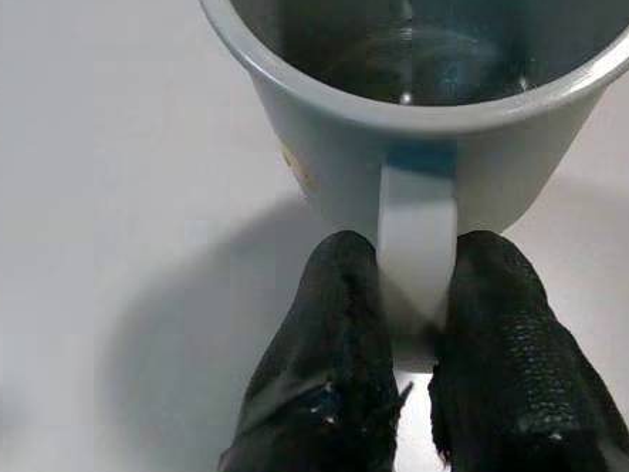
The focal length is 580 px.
What's the distance to the surface at (208, 209) from the camera position?

The camera is 19.6 cm from the surface at (208, 209).

How far does the surface at (443, 371) lie from the point of view of this shot?

Roughly 7.8 cm from the viewpoint.

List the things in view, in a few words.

A mug, two black gripper fingers, a white surface

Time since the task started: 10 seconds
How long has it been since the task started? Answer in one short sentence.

It has been 10 seconds since the task started.

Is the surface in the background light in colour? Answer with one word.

Yes

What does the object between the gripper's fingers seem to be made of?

It seems to be made of glazed ceramic.

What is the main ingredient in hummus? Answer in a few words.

Cooked chickpeas

Can you tell how far the mug at (443, 51) is from the camera?

16.1 cm, roughly.

